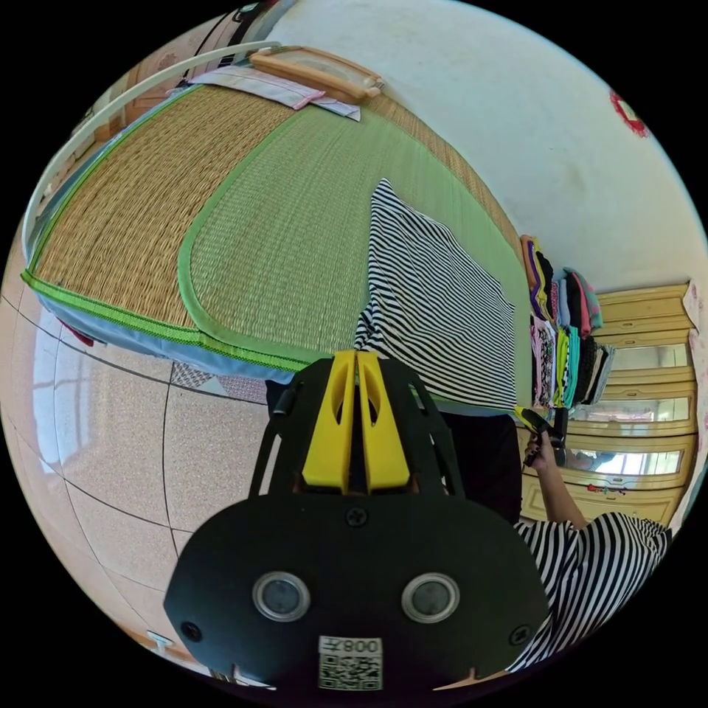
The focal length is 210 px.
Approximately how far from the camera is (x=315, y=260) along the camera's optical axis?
259 mm

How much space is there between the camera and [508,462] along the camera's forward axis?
1.626 ft

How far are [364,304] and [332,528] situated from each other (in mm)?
284

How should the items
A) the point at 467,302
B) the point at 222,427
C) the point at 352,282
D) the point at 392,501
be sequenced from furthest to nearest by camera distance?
the point at 222,427 > the point at 467,302 > the point at 352,282 > the point at 392,501

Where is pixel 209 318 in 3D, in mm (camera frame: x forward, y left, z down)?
(187, 156, -45)

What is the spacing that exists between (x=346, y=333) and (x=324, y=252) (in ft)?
0.393

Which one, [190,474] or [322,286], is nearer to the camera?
[322,286]

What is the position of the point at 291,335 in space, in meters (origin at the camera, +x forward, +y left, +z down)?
(0.240, 0.077, -0.029)

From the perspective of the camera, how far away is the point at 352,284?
289 millimetres

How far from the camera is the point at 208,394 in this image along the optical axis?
669 mm

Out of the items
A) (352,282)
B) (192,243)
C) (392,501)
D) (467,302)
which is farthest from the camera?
(467,302)

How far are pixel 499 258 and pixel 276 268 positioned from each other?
872 millimetres

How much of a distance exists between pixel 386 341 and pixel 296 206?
0.241 metres

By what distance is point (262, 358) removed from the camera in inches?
8.82

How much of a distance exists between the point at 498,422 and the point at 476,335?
1.131 feet

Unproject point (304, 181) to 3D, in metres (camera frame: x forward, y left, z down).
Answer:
(0.250, 0.082, -0.283)

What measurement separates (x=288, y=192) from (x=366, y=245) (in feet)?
0.490

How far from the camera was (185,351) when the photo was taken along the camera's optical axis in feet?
0.648

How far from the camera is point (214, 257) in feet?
0.618

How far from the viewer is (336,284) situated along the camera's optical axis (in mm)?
275

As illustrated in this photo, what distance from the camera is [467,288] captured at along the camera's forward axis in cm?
46.4
